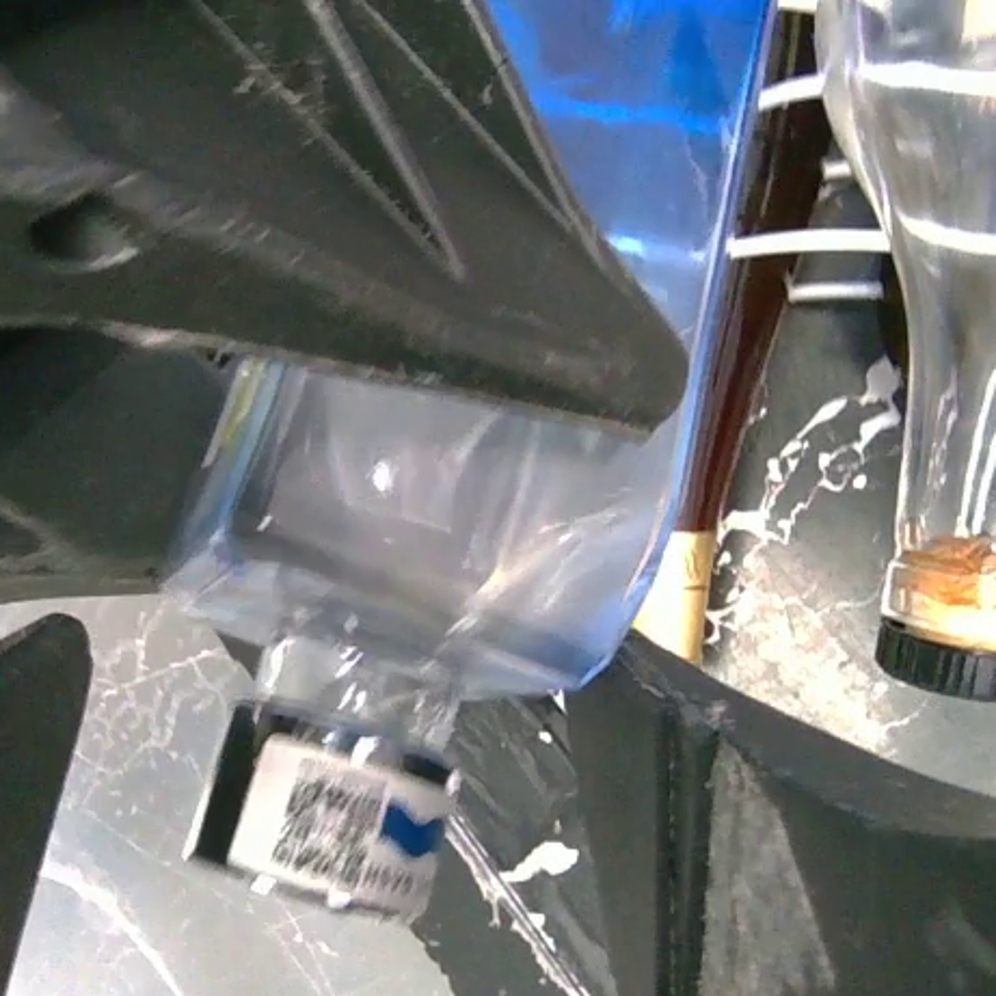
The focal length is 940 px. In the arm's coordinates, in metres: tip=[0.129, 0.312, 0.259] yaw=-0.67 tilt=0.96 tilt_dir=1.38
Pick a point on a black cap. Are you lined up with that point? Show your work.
Black cap: pixel (962, 673)
Where the gripper would land, going straight down: (665, 546)
Gap right in the picture ~ 0.087 m
Gap up in the picture ~ -0.013 m
Picture right, in the arm's axes = (cos(yaw), sin(yaw)) = (cos(-0.67), sin(-0.67)) = (0.784, -0.621)
Picture up, in the arm's axes = (-sin(yaw), cos(yaw)) = (0.621, 0.784)
Move = gap right * picture right + gap up * picture up = 0.087 * (0.784, -0.621) + (-0.013) * (0.621, 0.784) = (0.060, -0.064) m
Target = tip + move = (0.129, 0.312) + (0.060, -0.064) = (0.189, 0.248) m
Length of the move = sqrt(0.060**2 + (-0.064)**2) = 0.088 m
Lined up (within 0.02 m)? 0.088 >= 0.02, so no
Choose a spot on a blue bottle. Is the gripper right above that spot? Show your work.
Blue bottle: pixel (422, 543)
Where the gripper would land, going straight down: (665, 546)
Gap right in the picture ~ 0.031 m, after correcting for the viewing angle (in raw pixels, the point is left of the landing spot)
Gap up in the picture ~ 0.018 m
Picture right, in the arm's axes = (cos(yaw), sin(yaw)) = (cos(-0.67), sin(-0.67)) = (0.784, -0.621)
Picture up, in the arm's axes = (-sin(yaw), cos(yaw)) = (0.621, 0.784)
Move = gap right * picture right + gap up * picture up = 0.031 * (0.784, -0.621) + 0.018 * (0.621, 0.784) = (0.035, -0.005) m
Target = tip + move = (0.129, 0.312) + (0.035, -0.005) = (0.164, 0.307) m
Length of the move = sqrt(0.035**2 + (-0.005)**2) = 0.035 m
Lined up (within 0.02 m)? 0.035 >= 0.02, so no
